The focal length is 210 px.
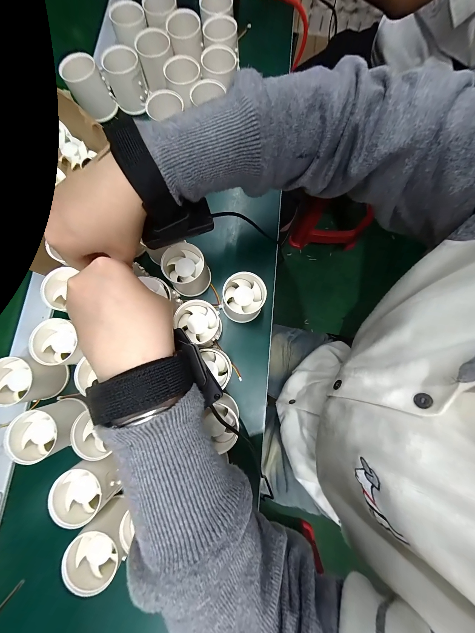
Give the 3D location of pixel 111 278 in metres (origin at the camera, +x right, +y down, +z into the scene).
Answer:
(-0.084, -0.026, 0.143)

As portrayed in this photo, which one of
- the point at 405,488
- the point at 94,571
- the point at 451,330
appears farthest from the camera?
the point at 94,571

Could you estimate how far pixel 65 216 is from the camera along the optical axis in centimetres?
16.0

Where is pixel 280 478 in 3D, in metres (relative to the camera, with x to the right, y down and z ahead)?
(0.082, 0.312, 0.411)

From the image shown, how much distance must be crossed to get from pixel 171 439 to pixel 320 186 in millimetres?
258

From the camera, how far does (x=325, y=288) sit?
110.3 cm

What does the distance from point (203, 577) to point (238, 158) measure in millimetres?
270

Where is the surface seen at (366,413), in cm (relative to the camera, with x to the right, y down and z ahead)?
(11.9, 9.0, 19.7)

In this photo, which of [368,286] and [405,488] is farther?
[368,286]

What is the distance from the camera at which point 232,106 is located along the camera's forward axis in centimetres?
15.9

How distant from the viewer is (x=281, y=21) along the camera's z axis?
39.4 centimetres

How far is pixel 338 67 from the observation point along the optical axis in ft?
0.567

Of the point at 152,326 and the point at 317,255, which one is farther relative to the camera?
the point at 317,255

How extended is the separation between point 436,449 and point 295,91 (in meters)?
0.277

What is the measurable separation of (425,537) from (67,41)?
5.398 feet

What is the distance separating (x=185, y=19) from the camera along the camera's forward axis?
1.044 feet

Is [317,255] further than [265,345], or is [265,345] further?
[317,255]

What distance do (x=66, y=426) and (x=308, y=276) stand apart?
1.102 m

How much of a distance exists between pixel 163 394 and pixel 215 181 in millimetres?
171

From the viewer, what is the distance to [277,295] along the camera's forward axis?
1113 mm

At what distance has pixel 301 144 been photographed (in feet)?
0.584

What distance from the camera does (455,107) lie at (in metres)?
0.148

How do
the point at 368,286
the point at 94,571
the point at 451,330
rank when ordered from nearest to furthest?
the point at 451,330, the point at 94,571, the point at 368,286
